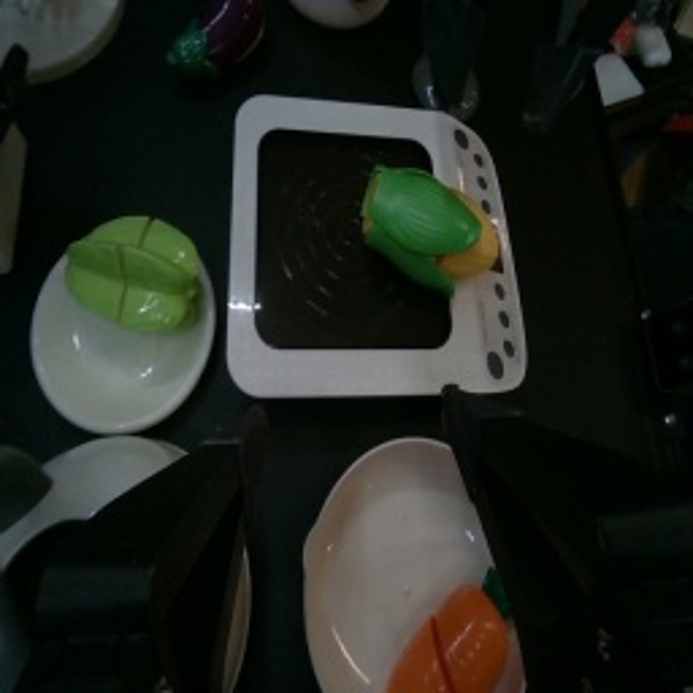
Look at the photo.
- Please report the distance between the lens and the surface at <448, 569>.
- 245 mm.
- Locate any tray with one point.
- <347, 369>
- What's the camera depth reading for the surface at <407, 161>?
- 295 mm.
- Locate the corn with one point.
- <426, 223>
